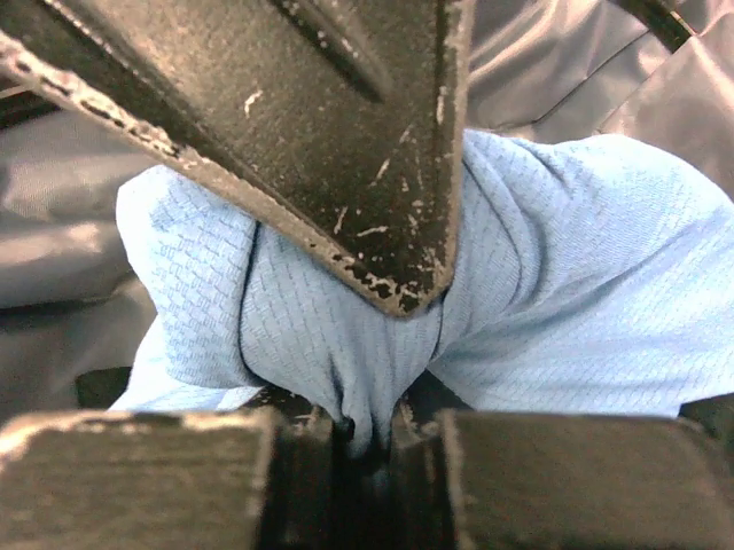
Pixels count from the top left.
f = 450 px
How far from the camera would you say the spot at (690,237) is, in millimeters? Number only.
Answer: 115
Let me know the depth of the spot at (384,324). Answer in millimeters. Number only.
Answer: 85
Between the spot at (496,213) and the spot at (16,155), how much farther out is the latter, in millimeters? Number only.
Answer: 96
